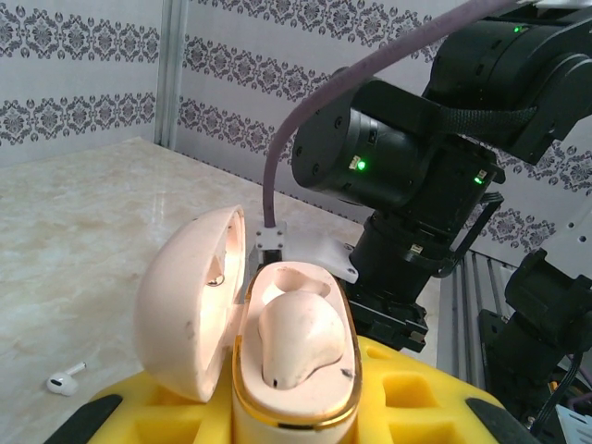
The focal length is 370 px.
Question: Starting at the cream earbud at <301, 327> in the picture, which direction, right or left, leads horizontally to the lid?
Answer: left

Question: Is a leftward move in the image the correct choice for getting from the lid to the cream earbud at <301, 327>?
Answer: no

